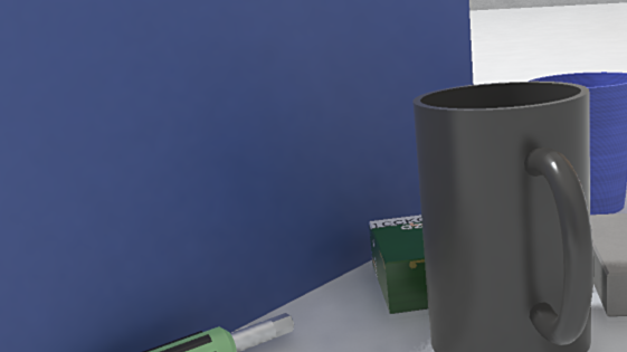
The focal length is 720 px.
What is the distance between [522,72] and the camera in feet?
3.87

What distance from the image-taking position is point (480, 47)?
1674 millimetres

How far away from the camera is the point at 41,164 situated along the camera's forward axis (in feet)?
0.93

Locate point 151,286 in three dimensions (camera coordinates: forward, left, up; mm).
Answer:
(323, 70, -48)

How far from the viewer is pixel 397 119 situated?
1.417 ft

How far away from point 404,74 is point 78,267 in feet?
0.73

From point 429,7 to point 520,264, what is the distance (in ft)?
0.73

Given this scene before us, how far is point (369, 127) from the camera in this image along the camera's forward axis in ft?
1.36

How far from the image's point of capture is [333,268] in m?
0.41

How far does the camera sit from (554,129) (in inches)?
10.20

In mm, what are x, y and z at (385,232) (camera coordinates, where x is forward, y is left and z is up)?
(389, -39, -31)

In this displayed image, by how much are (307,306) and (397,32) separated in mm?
168

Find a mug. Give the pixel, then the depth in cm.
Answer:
[506,225], 26.7 cm

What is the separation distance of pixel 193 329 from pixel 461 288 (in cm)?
13.0

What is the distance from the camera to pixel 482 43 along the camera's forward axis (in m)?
1.78
